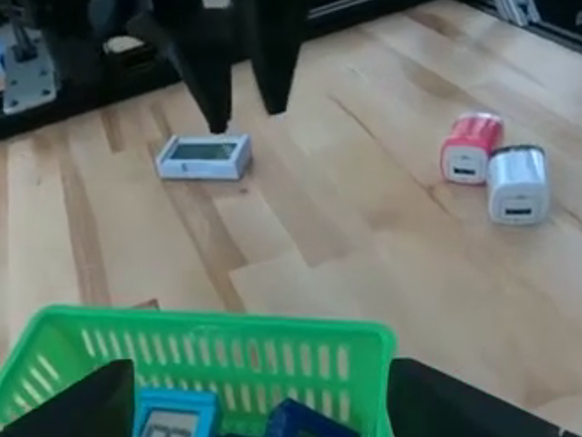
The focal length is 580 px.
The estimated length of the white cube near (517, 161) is 1.7 inches.
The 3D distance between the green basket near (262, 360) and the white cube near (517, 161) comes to 7.4 inches.
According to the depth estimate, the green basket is 8.8 inches from the camera.
